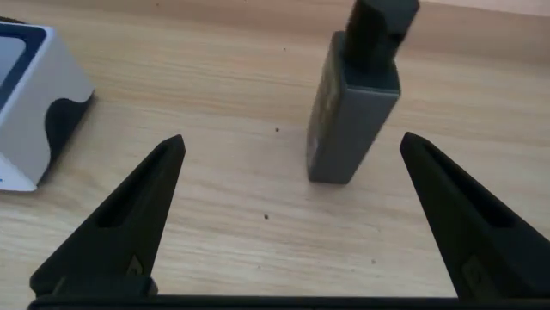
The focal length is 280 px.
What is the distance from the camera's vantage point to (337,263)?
0.207m

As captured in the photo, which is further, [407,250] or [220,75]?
[220,75]

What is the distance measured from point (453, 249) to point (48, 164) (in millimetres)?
266

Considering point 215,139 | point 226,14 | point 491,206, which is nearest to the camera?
point 491,206

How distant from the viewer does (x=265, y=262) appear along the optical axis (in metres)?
0.200

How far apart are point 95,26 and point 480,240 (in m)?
0.414

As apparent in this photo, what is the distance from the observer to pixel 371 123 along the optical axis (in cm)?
17.3

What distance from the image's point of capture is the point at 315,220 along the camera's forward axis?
22.4 cm

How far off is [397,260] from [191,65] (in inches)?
11.15

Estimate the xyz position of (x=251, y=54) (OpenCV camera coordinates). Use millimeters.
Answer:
(-30, -123, 344)

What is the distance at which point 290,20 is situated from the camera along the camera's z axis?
397 mm

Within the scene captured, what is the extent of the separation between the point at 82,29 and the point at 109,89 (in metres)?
0.115

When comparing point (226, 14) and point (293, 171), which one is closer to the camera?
point (293, 171)

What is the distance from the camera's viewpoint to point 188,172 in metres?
0.234

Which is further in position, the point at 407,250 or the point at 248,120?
the point at 248,120

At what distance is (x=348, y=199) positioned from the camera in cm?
23.9

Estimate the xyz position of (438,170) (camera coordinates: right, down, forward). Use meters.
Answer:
(0.058, 0.005, 0.098)

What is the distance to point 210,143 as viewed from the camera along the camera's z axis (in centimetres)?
25.5

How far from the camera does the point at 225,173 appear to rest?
23.9cm

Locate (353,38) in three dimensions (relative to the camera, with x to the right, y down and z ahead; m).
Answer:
(0.042, -0.062, 0.150)

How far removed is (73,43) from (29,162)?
0.579ft

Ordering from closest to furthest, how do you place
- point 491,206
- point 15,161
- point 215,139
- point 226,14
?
point 491,206
point 15,161
point 215,139
point 226,14

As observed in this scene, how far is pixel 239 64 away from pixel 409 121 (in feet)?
0.662
